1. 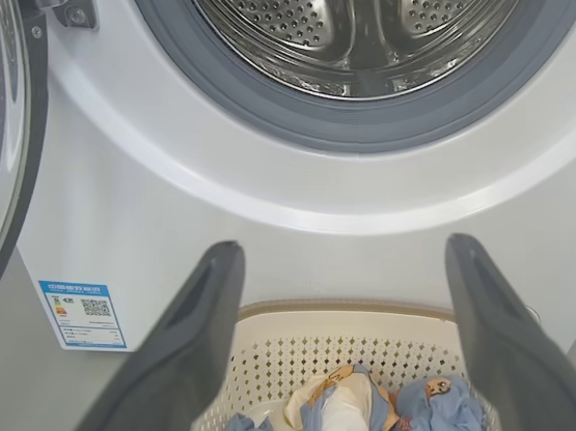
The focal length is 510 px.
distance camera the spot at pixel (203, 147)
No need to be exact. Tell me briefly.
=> I'd say 42 centimetres.
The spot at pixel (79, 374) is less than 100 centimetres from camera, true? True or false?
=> true
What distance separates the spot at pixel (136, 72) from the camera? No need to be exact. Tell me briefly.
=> Around 38 centimetres.
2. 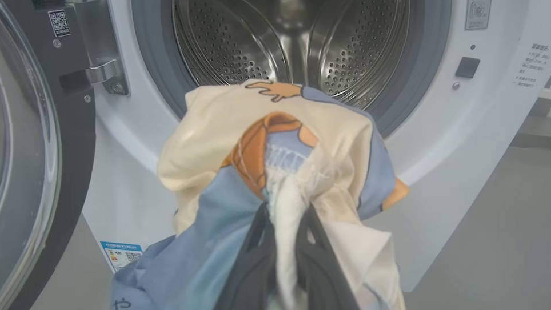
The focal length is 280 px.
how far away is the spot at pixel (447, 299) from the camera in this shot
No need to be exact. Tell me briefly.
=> The camera is 55 centimetres from the spot at pixel (447, 299).
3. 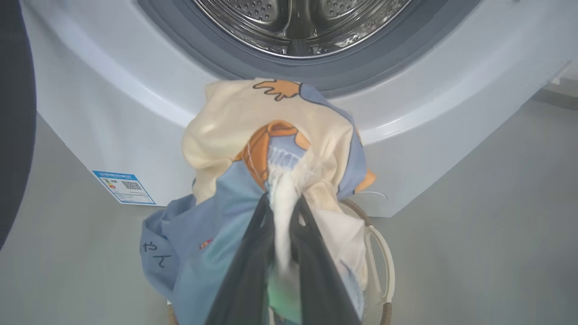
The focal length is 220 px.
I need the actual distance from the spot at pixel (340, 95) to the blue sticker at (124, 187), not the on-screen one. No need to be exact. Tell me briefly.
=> Roughly 38 centimetres.
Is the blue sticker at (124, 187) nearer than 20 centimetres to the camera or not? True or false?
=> false
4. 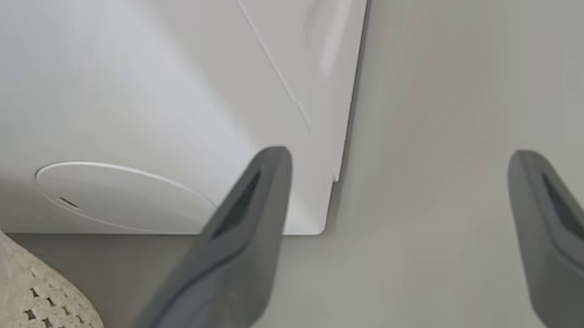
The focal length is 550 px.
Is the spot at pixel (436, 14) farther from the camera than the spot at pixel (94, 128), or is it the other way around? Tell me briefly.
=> The more distant is the spot at pixel (436, 14).
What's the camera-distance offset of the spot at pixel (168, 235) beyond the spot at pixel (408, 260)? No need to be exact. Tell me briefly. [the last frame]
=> The spot at pixel (168, 235) sits 7 centimetres further back.
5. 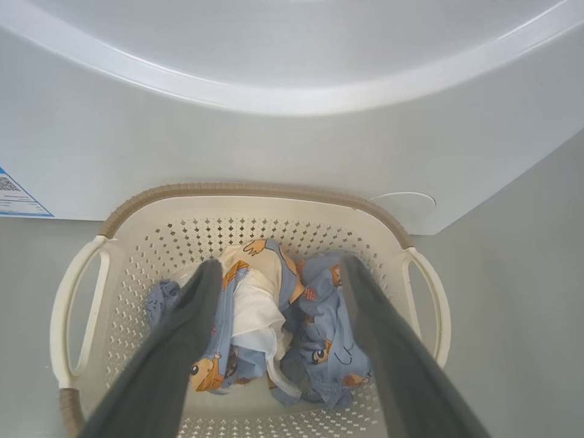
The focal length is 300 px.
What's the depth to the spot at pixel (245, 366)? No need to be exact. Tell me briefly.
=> 27 centimetres from the camera.
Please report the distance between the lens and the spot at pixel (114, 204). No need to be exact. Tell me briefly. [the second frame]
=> I'd estimate 41 centimetres.
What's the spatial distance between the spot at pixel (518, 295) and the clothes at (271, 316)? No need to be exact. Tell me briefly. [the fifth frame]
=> About 40 centimetres apart.
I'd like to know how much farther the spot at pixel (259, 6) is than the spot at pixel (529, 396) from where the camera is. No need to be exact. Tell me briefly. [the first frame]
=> By about 31 centimetres.
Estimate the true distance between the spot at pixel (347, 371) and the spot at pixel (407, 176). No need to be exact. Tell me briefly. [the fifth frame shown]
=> It comes to 19 centimetres.
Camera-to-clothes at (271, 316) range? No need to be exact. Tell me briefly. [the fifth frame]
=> 28 centimetres.
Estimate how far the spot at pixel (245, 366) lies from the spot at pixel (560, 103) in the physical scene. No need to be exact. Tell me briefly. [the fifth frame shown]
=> It comes to 33 centimetres.
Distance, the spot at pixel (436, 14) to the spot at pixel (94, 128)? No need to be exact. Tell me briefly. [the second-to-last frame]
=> They're about 30 centimetres apart.
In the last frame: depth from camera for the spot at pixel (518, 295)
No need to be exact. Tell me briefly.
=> Maybe 45 centimetres.
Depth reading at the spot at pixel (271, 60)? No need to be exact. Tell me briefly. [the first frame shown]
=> Roughly 39 centimetres from the viewpoint.
